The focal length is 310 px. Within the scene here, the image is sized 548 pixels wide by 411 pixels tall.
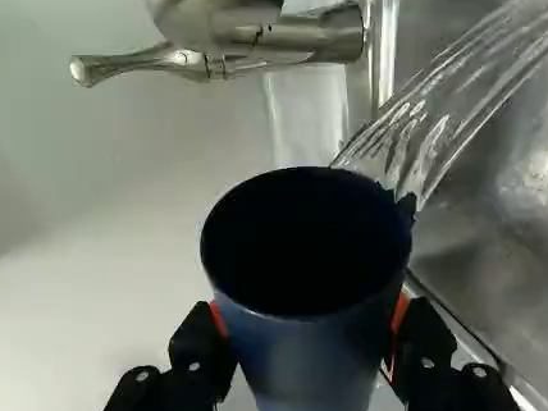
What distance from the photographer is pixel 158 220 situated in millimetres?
481

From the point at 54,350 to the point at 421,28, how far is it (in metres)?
0.68

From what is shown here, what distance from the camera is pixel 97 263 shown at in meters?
0.48

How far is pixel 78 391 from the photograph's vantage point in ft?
1.86

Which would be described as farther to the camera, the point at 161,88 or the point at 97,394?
the point at 97,394

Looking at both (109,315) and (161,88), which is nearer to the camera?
(161,88)

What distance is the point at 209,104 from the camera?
1.424 feet

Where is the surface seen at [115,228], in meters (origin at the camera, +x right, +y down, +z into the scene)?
(-0.224, 0.035, 0.465)

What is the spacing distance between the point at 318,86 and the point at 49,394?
26.87 inches

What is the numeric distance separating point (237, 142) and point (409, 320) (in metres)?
0.39

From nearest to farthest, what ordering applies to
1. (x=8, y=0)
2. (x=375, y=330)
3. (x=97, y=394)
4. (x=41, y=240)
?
(x=375, y=330), (x=8, y=0), (x=41, y=240), (x=97, y=394)

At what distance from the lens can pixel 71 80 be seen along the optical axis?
381 mm

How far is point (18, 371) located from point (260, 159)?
519 millimetres

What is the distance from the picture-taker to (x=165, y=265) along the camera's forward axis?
20.34 inches

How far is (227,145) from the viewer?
0.47 meters

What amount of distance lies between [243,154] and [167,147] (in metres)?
0.10

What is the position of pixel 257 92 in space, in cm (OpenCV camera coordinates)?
(-2.0, -15.4, 44.6)

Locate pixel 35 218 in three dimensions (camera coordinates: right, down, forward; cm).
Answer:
(-30.5, 1.9, 42.9)

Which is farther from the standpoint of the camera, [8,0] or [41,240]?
[41,240]

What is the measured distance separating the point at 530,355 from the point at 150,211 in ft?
1.62

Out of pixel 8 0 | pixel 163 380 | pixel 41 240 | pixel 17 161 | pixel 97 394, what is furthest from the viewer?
pixel 97 394

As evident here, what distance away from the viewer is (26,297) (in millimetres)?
469

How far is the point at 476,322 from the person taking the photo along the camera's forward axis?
29.5 centimetres
